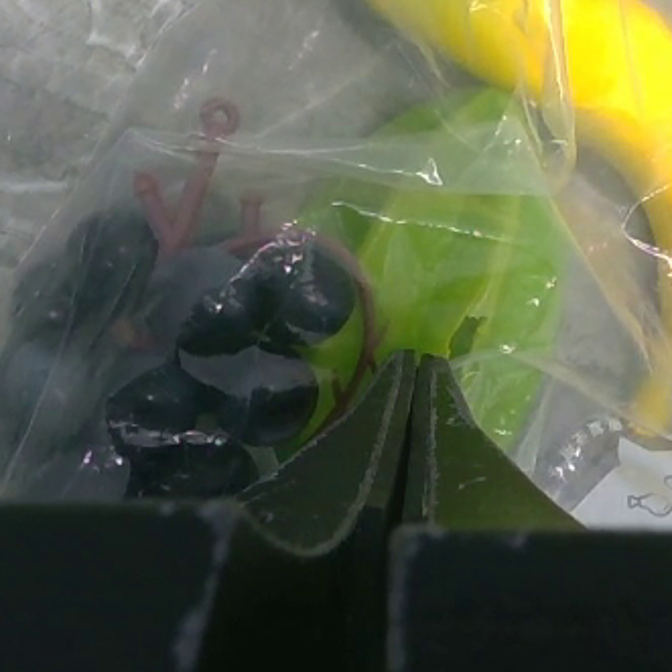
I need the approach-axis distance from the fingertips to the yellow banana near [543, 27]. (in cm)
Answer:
6.5
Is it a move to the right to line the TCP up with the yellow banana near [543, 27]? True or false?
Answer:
true
